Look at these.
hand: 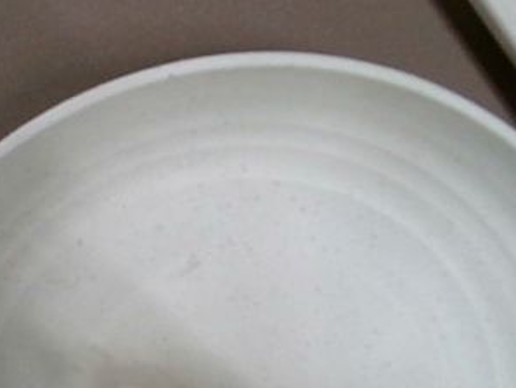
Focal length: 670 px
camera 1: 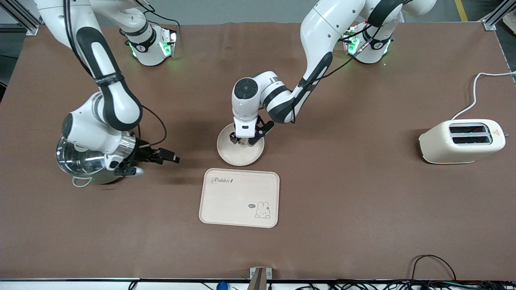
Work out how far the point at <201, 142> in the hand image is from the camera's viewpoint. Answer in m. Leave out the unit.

0.165

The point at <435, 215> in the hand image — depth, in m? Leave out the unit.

0.178

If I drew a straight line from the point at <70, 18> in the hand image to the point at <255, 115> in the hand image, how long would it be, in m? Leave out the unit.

0.051

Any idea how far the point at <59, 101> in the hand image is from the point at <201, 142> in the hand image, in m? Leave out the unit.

0.037

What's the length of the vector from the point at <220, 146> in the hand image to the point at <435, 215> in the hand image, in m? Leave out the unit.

0.057

